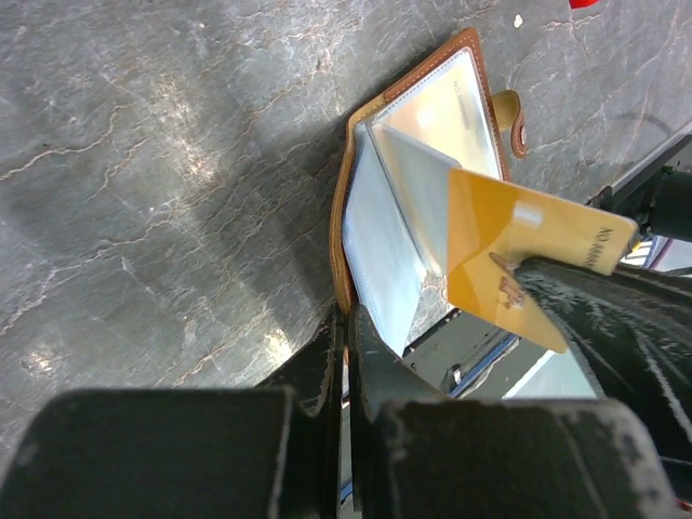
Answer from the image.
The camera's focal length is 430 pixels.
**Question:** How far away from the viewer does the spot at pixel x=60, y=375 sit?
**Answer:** About 13.8 cm.

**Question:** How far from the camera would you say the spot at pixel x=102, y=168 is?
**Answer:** About 12.8 cm.

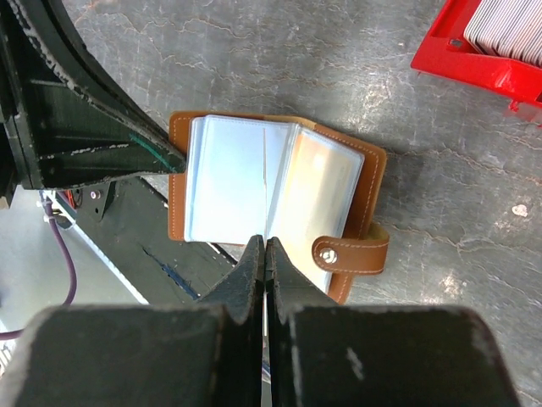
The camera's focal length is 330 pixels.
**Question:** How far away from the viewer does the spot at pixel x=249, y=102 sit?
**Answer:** About 25.3 cm.

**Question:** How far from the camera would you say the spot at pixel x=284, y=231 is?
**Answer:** About 22.6 cm.

